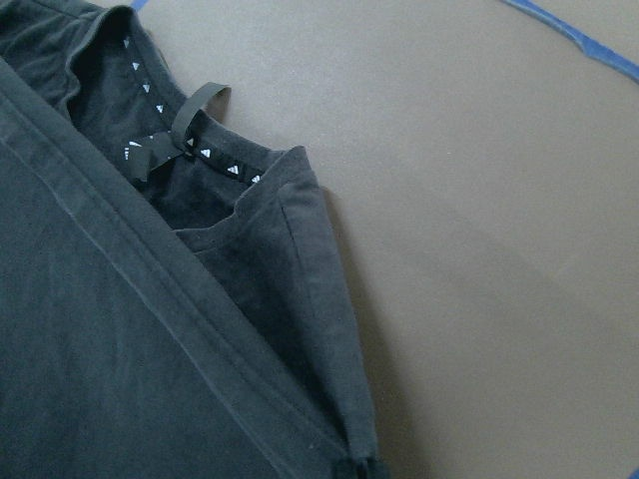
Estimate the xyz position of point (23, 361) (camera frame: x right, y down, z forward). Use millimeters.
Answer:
(-164, 69, 254)

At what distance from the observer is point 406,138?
9.77 inches

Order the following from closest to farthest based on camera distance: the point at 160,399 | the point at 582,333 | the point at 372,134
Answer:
1. the point at 582,333
2. the point at 160,399
3. the point at 372,134

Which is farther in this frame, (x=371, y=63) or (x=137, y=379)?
(x=371, y=63)

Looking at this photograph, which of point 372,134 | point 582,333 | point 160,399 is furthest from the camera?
point 372,134

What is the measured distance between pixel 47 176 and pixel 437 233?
216 mm

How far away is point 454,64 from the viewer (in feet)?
0.822

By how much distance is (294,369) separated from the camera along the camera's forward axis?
210mm

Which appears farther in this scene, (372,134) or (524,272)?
(372,134)

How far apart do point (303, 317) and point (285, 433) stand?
0.164 ft

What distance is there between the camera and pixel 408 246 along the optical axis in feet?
0.770

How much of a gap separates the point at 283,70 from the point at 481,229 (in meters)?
0.149

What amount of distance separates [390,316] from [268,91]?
0.151 m

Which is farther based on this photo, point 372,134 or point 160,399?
point 372,134

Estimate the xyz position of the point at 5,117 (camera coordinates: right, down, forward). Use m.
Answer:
(-0.185, -0.071, 0.270)

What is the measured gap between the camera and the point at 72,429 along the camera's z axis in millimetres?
240

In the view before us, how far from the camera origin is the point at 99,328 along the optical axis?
24.9 cm

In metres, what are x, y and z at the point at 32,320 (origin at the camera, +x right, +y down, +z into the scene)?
(-0.163, 0.047, 0.260)

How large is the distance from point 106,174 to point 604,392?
0.264 m

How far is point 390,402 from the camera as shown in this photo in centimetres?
22.0

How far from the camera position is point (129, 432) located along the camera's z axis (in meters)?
0.232

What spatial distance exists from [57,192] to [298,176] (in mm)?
134

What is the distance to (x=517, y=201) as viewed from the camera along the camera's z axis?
227mm
